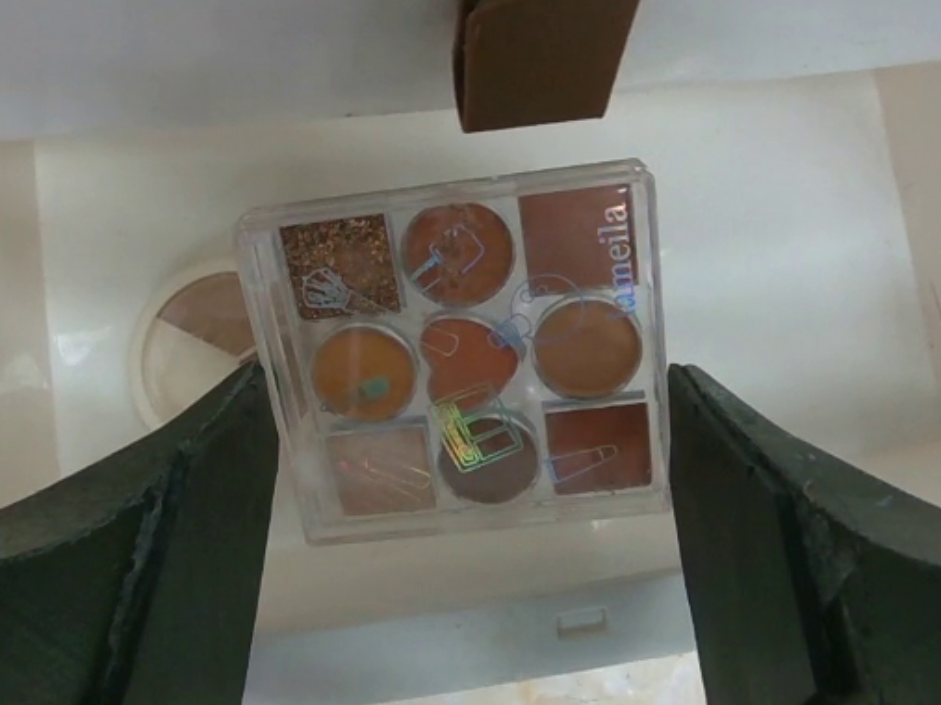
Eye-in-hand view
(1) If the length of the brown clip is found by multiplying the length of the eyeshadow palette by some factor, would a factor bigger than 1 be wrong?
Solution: yes
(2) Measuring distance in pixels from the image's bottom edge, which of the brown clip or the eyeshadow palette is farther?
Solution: the brown clip
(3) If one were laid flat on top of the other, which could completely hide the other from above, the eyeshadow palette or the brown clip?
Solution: the eyeshadow palette
